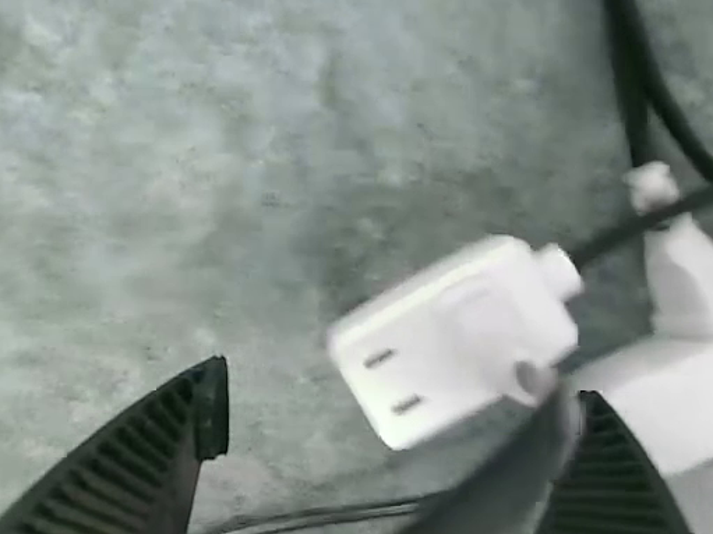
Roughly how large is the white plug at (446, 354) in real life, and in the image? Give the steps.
Actual span ≈ 5.8 cm
Edges: (359, 402), (581, 282)
Span in the image = √((581 − 359)² + (402 − 282)²) = 252 px
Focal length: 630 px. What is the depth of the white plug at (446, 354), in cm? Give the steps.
Depth = focal length × actual span ÷ span in the image = 630 × 5.8 ÷ 252 = 14.5 cm
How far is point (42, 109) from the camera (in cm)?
15.0
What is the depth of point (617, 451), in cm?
10.1
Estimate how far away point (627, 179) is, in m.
0.150
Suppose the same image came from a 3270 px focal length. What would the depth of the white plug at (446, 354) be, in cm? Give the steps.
Depth = focal length × actual span ÷ span in the image = 3270 × 5.8 ÷ 252 = 75.3 cm
